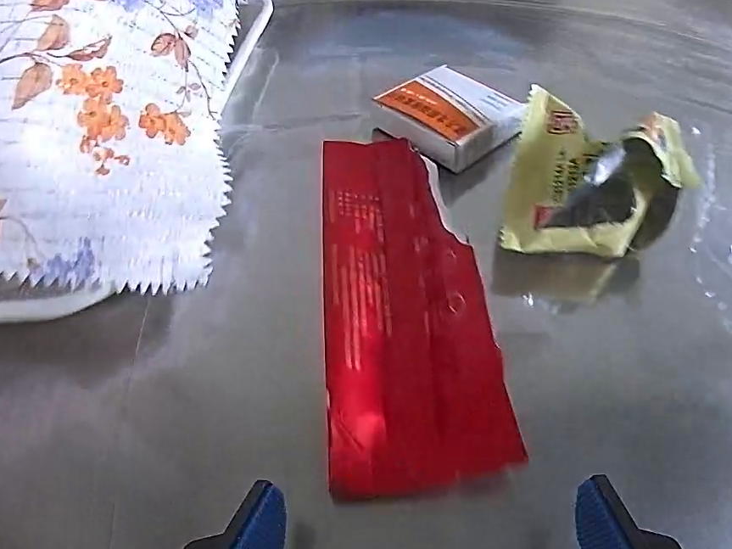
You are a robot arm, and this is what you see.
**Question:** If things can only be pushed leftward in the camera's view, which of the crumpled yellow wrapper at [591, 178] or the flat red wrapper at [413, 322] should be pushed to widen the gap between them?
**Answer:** The flat red wrapper.

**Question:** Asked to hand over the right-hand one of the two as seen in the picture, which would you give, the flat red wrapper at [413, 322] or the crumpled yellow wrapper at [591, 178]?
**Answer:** The crumpled yellow wrapper.

